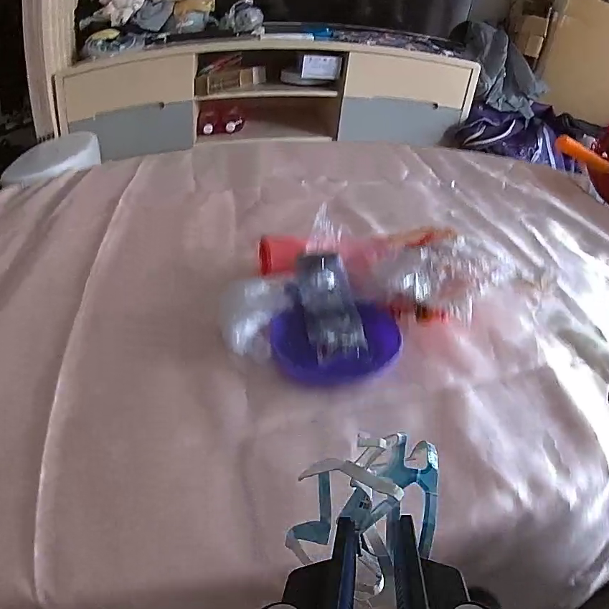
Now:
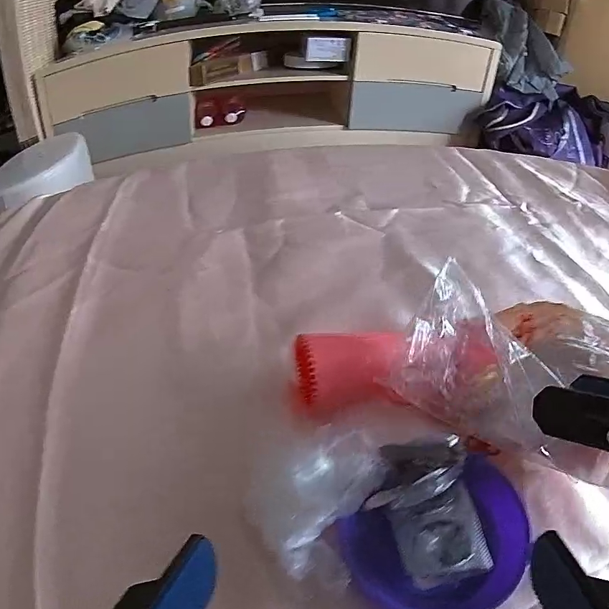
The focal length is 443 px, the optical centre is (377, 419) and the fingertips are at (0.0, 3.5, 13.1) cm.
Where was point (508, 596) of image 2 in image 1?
[381, 380]
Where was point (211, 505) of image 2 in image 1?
[192, 324]
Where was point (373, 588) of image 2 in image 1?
[288, 363]
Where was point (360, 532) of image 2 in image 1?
[284, 330]
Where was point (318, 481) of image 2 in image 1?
[259, 297]
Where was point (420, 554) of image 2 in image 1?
[322, 342]
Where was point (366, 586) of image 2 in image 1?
[283, 361]
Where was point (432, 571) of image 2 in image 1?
[327, 351]
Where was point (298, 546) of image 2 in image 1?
[242, 334]
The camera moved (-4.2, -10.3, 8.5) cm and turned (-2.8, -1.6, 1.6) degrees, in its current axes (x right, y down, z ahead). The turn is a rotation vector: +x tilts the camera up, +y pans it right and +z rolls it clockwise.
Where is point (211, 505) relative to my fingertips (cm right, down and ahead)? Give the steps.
Same point in image 1: (192, 324)
Lens distortion: too large to triangulate
Depth by eye ≈ 17.1 cm
Right of the camera ≈ -6.8 cm
Down from the camera ≈ 3.5 cm
Offset = (right, down, depth) - fingertips = (-6.8, 3.5, 17.1) - (0.0, 3.5, 13.1) = (-6.8, 0.0, 4.0) cm
Between the fingers? no
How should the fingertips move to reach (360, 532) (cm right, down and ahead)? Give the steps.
Same point in image 1: (284, 330)
Lens distortion: small
Corrected for the turn = (284, 330) rotated by (2.8, 1.6, -1.6) degrees = (293, 310)
Parallax in y = 310 - 532 = -222 px
Pixels from centre = 310 - 419 = -109 px
Depth = (focal length × move down - pixels from centre × move ahead) / parallax = (443 × (-10.3) - (-109) × 8.5) / (-222) = (-4562.9 - (-926.5)) / (-222) = -3636.4 / (-222) = 16.4 cm
Right of the camera = (x - centre x) × depth / focal length = (360 - 377) × 16.4 / 443 = -0.6 cm
Down from the camera = (y - centre y) × depth / focal length = (532 - 419) × 16.4 / 443 = 4.2 cm
Offset = (right, down, depth) - fingertips = (-0.6, 4.2, 16.4) - (0.0, 3.5, 13.1) = (-0.6, 0.7, 3.3) cm
Between the fingers? no
